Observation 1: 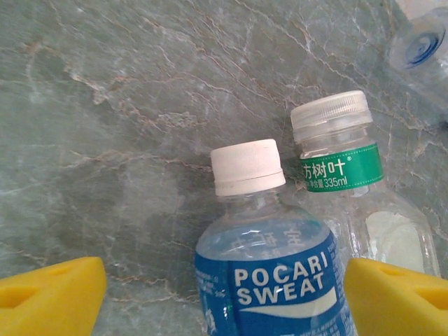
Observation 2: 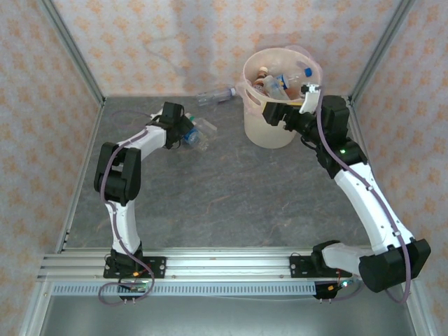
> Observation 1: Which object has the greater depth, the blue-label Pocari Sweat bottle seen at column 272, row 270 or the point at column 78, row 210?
the point at column 78, row 210
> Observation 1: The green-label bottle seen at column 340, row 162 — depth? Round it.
5 inches
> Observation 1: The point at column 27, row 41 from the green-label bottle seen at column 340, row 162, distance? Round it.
6 inches
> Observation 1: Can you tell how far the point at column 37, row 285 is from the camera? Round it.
3 inches
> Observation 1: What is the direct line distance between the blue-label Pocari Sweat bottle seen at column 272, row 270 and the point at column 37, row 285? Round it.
3 inches
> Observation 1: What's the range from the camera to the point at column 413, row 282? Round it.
3 inches
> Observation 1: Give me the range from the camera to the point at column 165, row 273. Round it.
5 inches
